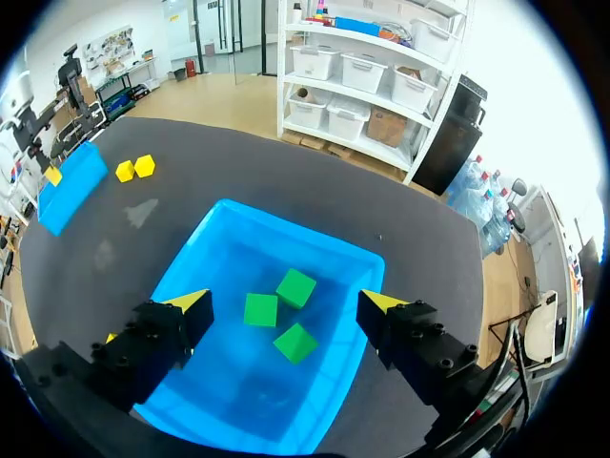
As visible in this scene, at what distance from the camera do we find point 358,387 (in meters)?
0.154

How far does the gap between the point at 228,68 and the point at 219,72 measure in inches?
8.56

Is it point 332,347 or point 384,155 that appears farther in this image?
point 384,155

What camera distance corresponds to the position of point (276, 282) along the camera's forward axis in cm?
21.7

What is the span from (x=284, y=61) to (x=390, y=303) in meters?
1.501

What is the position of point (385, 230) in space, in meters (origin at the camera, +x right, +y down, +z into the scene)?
(0.133, 0.011, 0.268)

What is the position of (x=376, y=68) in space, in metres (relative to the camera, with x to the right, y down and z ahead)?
(0.502, -0.923, 0.865)

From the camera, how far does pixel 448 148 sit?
1.032 meters

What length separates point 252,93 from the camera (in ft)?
7.156

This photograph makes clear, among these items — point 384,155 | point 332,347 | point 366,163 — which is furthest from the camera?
point 366,163

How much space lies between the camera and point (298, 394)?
0.147m

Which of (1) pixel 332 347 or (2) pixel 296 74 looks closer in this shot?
(1) pixel 332 347

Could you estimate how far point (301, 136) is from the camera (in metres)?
1.549

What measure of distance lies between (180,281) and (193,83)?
3.816 metres

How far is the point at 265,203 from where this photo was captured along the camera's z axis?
0.284m

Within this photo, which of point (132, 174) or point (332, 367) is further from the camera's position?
point (132, 174)

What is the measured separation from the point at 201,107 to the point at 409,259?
257.2cm

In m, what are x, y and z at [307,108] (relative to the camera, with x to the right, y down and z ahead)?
(0.104, -0.825, 1.291)

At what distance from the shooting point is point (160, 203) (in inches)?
10.88

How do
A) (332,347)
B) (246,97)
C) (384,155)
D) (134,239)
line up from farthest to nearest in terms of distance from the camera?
(246,97) → (384,155) → (134,239) → (332,347)

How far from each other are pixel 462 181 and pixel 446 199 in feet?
0.740

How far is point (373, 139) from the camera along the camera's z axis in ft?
4.564

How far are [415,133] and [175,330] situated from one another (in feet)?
5.929
